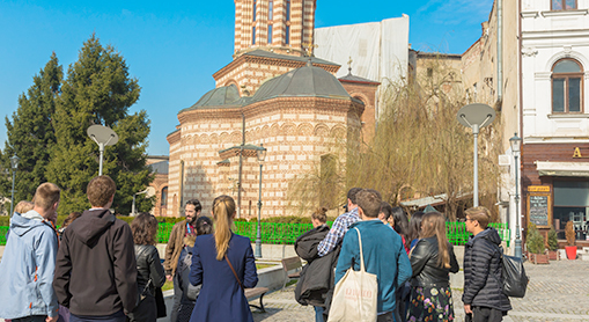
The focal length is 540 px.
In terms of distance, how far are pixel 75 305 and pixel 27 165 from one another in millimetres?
34172

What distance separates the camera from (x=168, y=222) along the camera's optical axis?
25.3 meters

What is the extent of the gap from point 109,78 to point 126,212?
8054 mm

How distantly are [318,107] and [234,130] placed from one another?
22.8ft

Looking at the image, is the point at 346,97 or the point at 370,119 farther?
the point at 370,119

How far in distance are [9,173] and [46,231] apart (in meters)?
33.7

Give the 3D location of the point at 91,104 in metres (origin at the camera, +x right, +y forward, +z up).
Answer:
(-11.80, 31.01, 3.28)

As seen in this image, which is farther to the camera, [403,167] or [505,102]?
[505,102]

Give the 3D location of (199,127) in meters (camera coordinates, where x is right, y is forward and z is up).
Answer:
(-6.74, 38.13, 2.34)

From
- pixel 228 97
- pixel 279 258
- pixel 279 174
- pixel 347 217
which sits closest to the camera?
pixel 347 217

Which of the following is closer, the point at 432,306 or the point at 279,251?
the point at 432,306

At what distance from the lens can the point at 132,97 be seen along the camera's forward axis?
32707 mm

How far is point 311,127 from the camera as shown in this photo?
32888 mm

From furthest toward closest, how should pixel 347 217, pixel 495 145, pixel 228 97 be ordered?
pixel 228 97 > pixel 495 145 > pixel 347 217

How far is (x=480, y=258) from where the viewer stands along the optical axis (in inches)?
202

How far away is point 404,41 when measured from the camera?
174 feet

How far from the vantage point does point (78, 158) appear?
29.9 metres

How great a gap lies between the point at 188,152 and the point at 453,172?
2210cm

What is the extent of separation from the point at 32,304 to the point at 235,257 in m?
1.64

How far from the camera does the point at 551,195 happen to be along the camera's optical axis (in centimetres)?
2321

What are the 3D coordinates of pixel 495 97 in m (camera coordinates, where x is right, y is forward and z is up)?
(10.68, 29.77, 3.34)

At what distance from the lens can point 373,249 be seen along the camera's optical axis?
4.21 m

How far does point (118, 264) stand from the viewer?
3.94 meters
